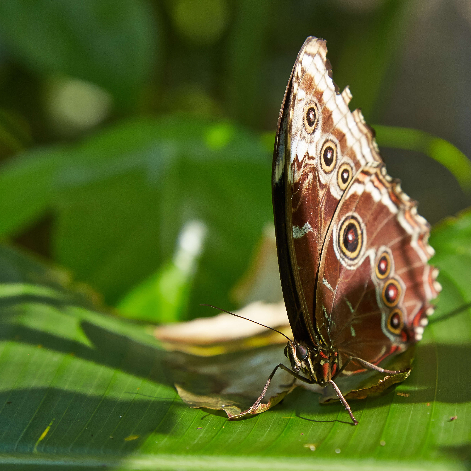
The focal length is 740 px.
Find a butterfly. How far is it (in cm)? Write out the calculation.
Pixel: (341, 236)
Opposite edges: (312, 37), (355, 424)
Span in pixels = √((355 - 312)² + (424 - 37)²) = 389 px
Real span ≈ 8.6 cm
Depth = focal length · real span / span in pixels = 740 · 8.6 / 389 = 16.4 cm
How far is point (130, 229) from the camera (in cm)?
22.4
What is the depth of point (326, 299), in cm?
16.5
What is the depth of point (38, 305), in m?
0.18
